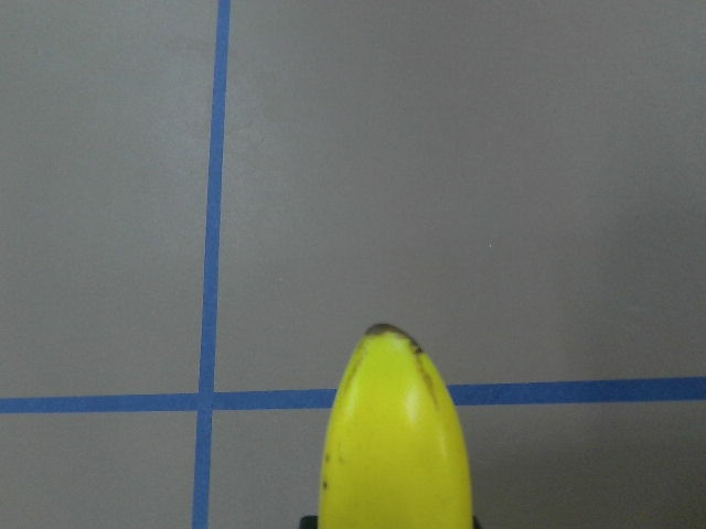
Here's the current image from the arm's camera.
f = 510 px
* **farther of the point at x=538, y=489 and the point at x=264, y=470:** point at x=264, y=470
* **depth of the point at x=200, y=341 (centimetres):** 31.2
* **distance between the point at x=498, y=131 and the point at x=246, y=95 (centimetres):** 16.8
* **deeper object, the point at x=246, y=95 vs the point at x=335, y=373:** point at x=246, y=95
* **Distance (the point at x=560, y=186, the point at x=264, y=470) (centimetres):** 21.9
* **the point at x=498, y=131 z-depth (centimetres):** 28.2
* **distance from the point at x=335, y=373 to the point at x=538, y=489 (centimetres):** 11.4
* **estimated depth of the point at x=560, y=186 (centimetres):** 26.4
